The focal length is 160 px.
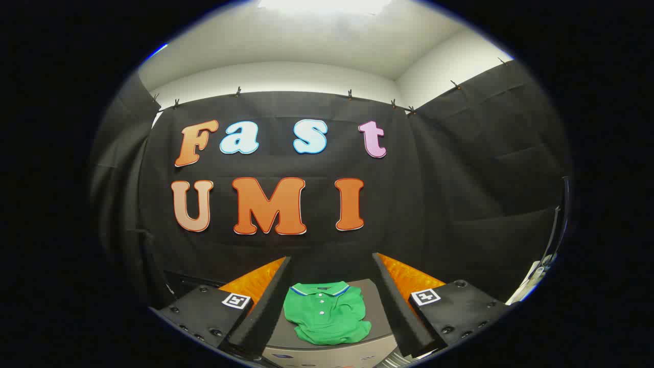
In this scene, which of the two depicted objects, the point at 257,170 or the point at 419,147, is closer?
the point at 257,170

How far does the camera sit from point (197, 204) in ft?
2.325

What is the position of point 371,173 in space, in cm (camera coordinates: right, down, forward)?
(25.6, -9.7, 104.9)

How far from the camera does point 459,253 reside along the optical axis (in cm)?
72.9

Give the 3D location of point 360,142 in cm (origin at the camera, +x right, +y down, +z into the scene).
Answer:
(19.9, -34.1, 107.6)

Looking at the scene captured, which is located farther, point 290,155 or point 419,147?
point 419,147

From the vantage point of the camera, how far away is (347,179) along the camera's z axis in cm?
99.0

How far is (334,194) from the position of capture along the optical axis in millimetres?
950

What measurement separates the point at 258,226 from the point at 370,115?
1.197 m

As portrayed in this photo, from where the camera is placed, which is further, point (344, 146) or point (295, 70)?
point (295, 70)

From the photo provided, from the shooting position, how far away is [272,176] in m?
0.868

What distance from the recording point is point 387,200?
3.426ft

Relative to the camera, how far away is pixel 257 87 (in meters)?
1.540

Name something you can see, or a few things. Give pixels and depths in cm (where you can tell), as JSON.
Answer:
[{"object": "orange wooden tabletop", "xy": [409, 279]}, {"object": "washing machine", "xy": [375, 301]}, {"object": "small green polo shirt", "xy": [327, 313]}, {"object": "black cloth wall", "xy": [460, 204], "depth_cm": 81.5}]

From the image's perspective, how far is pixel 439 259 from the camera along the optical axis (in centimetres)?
86.6

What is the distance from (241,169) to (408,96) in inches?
91.14

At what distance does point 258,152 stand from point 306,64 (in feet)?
7.089

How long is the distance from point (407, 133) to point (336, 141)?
2.241ft
